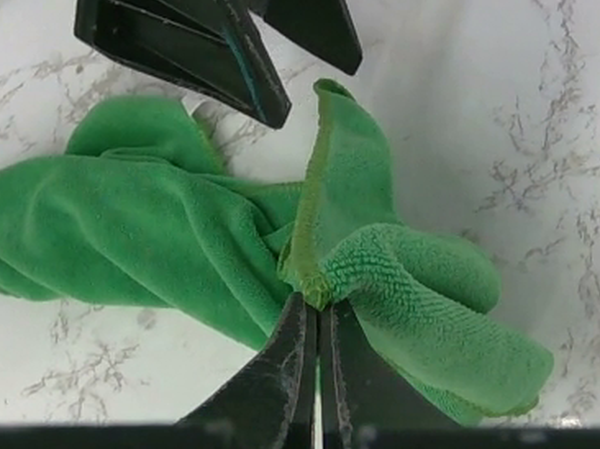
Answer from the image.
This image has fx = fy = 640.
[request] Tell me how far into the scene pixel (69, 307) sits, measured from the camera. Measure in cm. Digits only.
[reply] 40.9
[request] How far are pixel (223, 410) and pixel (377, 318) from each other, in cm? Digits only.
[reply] 7.5
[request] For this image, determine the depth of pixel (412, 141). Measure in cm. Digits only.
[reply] 35.8
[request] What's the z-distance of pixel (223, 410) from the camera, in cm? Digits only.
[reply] 8.4
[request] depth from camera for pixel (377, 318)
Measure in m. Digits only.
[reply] 0.153
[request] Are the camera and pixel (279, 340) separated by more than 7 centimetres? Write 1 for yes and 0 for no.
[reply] 1
